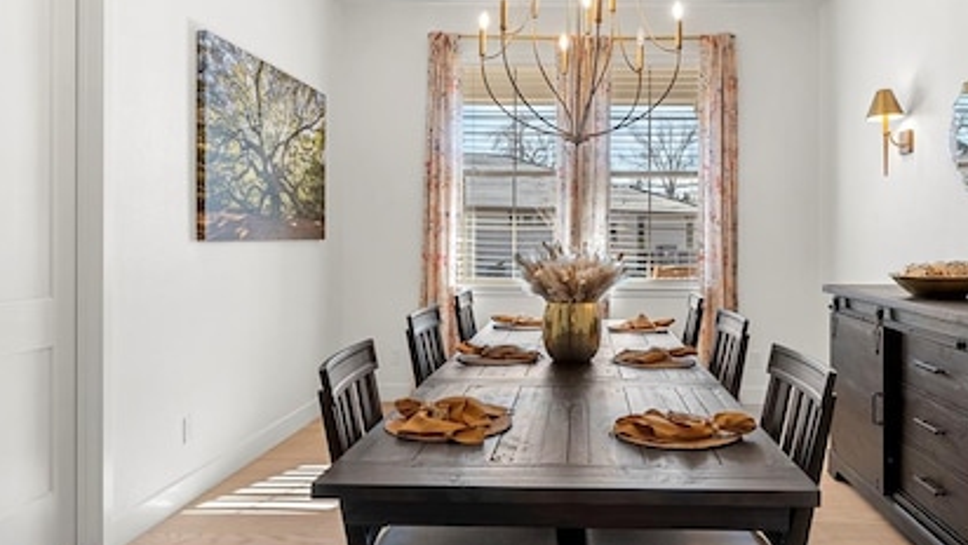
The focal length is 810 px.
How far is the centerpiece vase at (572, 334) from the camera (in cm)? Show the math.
Opposite edges: (572, 302), (572, 366)
Real size ~ 22.7 cm
Size in the image = 366 - 302 = 64 px
Distance = focal length * real size / size in the image = 810 * 22.7 / 64 = 287.3 cm
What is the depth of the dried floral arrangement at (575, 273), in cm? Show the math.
Opposite edges: (518, 269), (622, 270)
Real size ~ 34.9 cm
Size in the image = sqrt((622 - 518)**2 + (270 - 269)**2) = 104 px
Distance = focal length * real size / size in the image = 810 * 34.9 / 104 = 271.8 cm
